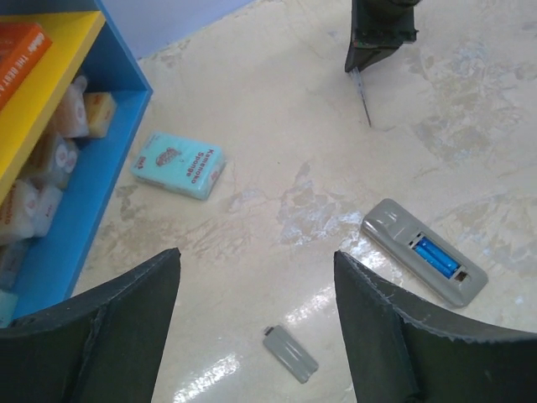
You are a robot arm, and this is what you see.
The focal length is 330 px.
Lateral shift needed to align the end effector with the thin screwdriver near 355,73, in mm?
134 millimetres right

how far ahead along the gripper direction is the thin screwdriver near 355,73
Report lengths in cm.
around 39.5 centimetres

